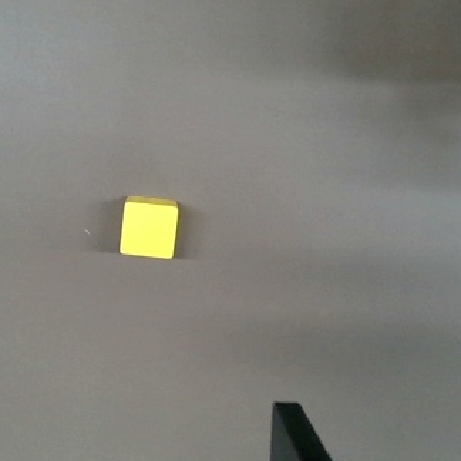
Would the yellow block at (x=150, y=219) go between two walls 0.83 inches apart?
Answer:
no
distance camera the yellow block at (x=150, y=219)
Answer in inches.
Answer:
I'd say 20.2 inches.
